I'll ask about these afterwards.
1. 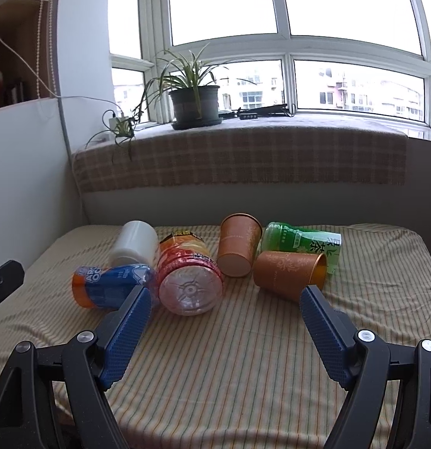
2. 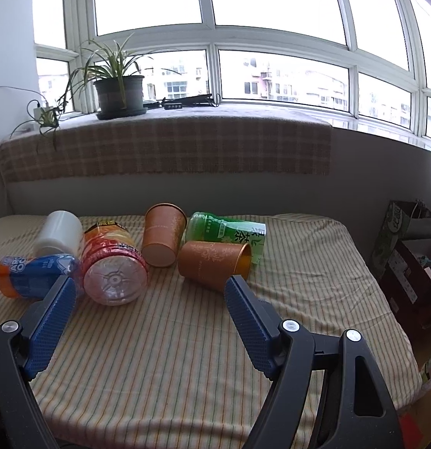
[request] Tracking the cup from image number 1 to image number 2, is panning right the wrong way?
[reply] Yes
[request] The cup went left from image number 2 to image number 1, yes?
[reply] No
